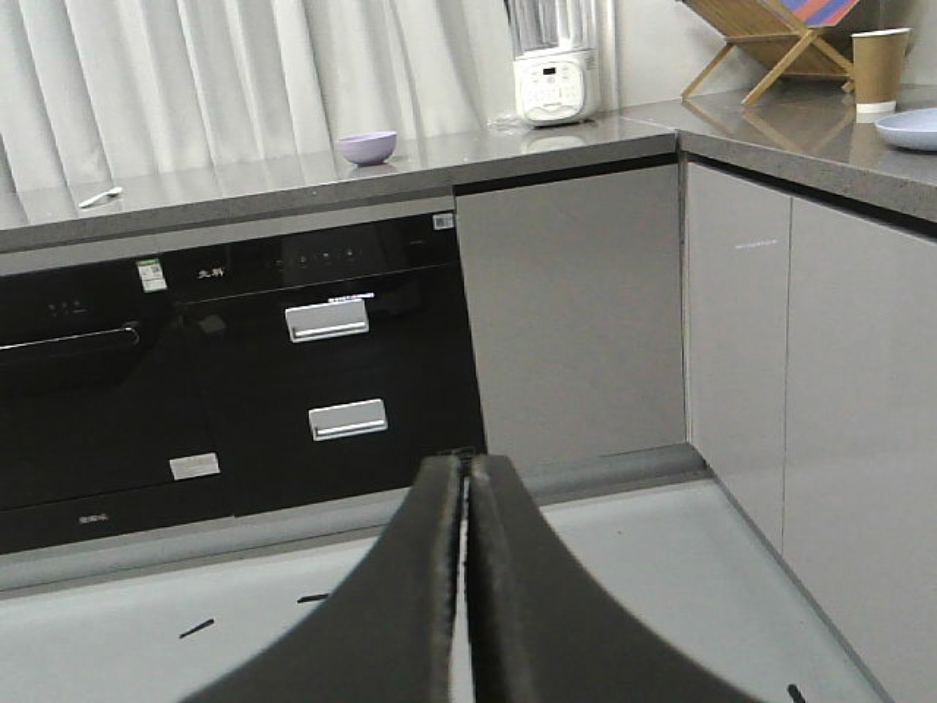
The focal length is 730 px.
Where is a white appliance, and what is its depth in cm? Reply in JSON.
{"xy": [551, 30], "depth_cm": 183.5}
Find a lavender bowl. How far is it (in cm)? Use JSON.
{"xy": [366, 150], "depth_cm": 153.5}
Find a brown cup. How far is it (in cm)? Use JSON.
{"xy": [876, 51], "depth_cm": 121.4}
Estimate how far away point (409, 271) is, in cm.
150.3
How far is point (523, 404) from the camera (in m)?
1.636
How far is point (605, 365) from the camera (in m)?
1.615
